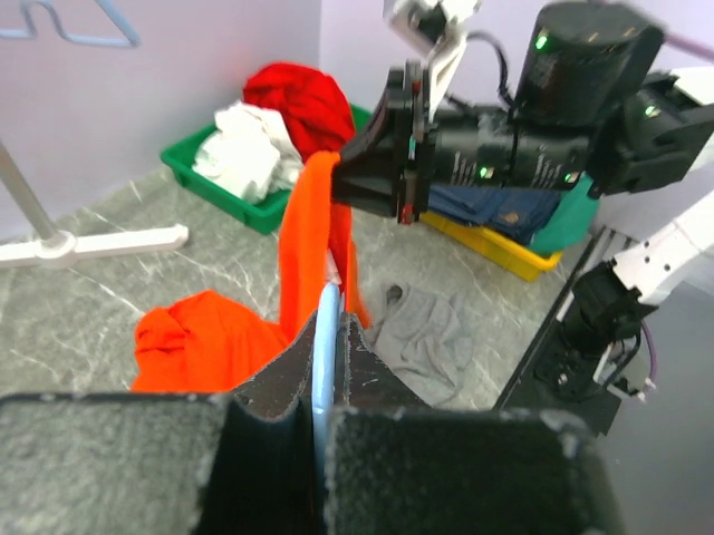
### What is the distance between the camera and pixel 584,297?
0.560m

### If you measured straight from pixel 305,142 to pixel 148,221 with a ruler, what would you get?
0.298m

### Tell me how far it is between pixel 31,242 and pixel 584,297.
0.777m

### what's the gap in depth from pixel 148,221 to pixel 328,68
0.293m

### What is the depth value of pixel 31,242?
0.633m

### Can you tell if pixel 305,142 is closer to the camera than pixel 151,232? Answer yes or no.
no

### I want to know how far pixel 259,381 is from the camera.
0.086m

